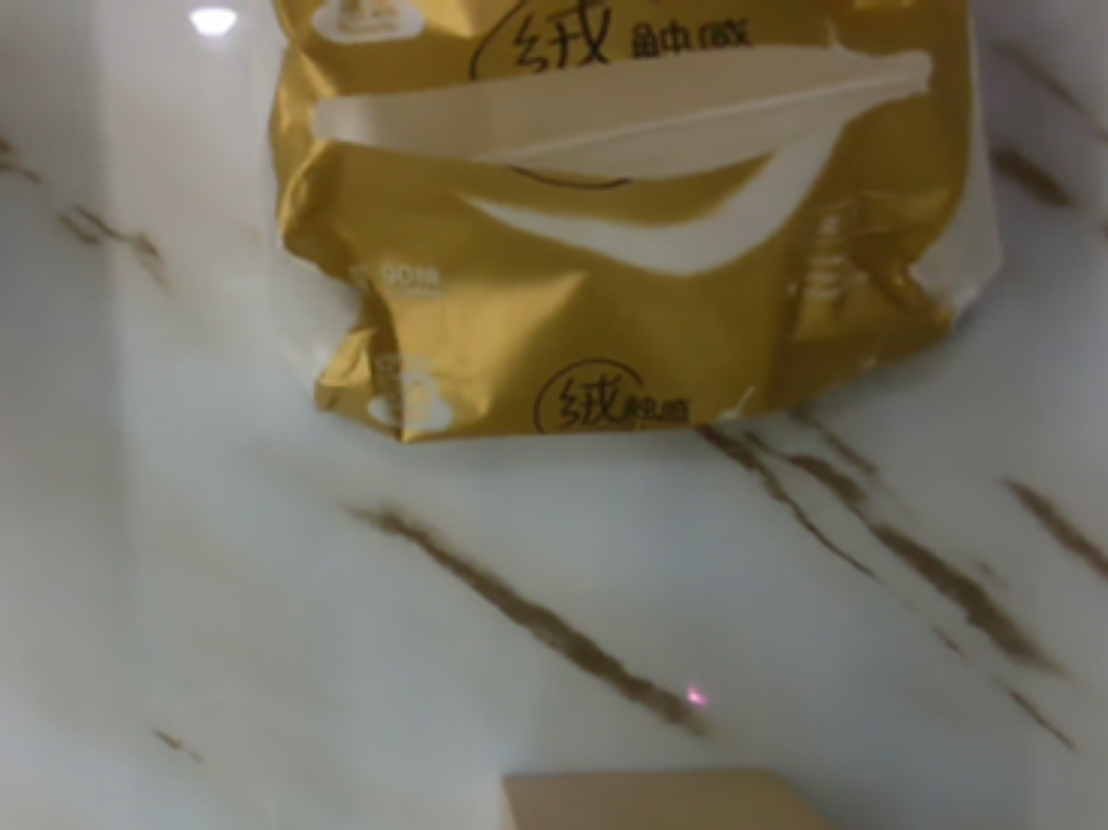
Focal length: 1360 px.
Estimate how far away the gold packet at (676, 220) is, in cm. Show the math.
Real span ≈ 13.3 cm
Edges: (279, 220), (991, 220)
Span in the image = 991 - 279 = 712 px
Depth = focal length × real span / span in the image = 1360 × 13.3 / 712 = 25.4 cm
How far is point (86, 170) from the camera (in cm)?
28.9
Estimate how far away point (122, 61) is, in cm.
28.8
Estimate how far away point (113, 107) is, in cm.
28.8
